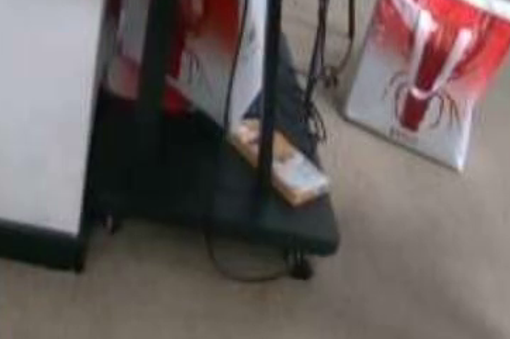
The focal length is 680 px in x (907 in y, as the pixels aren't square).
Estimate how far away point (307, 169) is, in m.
1.17
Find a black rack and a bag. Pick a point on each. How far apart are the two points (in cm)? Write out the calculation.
Black rack: at (171, 169), depth ≈ 109.9 cm
Bag: at (438, 40), depth ≈ 141.7 cm
Gap across the image ≈ 57.5 cm
Depth gap = 141.7 - 109.9 = 31.8 cm
Straight-line distance = √(gap across the image² + depth gap²) = √(57.5² + 31.8²) = 65.7 cm
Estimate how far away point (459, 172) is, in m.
1.52
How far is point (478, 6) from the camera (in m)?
1.40
